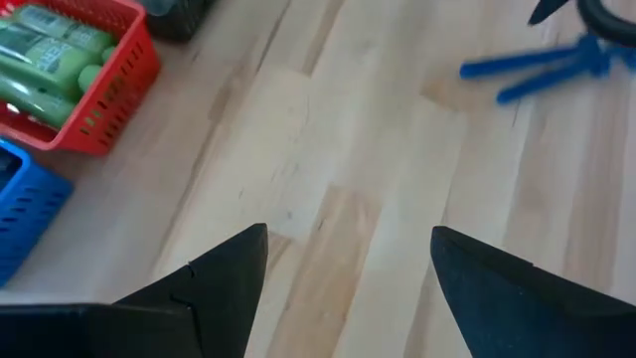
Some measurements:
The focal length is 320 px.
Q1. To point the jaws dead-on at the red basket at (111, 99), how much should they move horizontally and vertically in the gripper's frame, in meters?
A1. left 0.161, up 0.032

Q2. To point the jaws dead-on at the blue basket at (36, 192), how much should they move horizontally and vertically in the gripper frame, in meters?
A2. left 0.200, down 0.024

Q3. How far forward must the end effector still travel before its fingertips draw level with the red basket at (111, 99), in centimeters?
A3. 13.9

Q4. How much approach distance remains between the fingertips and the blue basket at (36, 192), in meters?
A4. 0.100

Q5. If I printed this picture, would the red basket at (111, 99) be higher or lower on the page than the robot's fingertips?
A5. higher

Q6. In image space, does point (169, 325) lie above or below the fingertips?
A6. below

